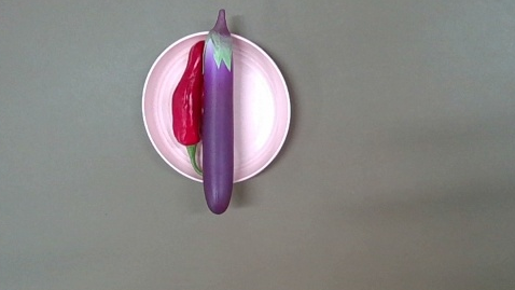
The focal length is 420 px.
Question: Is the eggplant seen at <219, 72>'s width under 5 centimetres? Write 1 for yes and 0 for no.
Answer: 1

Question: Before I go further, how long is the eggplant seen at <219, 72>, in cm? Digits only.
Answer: 24.0

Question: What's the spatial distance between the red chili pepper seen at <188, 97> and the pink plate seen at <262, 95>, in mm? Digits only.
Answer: 98

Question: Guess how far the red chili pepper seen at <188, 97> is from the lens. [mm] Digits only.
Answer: 529

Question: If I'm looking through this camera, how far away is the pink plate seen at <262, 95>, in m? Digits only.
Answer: 0.563

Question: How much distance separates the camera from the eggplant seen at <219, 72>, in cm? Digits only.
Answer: 50.8

